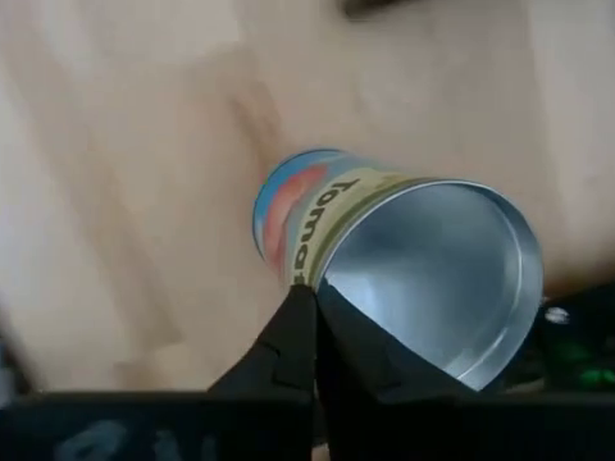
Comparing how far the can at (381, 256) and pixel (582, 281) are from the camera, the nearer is the can at (381, 256).
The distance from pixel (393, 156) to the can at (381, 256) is 10.2 centimeters.
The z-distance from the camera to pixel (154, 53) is 19.8 centimeters.
